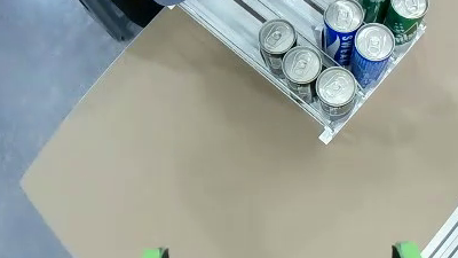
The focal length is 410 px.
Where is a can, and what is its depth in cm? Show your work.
Position in the image: (342, 17)
Opposite edges: (324, 24), (354, 34)
Size in the image = √((354 − 324)² + (34 − 24)²) = 32 px
True size ≈ 4.1 cm
Depth = focal length × true size / size in the image = 410 × 4.1 / 32 = 52.5 cm
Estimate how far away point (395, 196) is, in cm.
60.5
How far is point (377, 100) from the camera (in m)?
0.63
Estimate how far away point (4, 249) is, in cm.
150.3
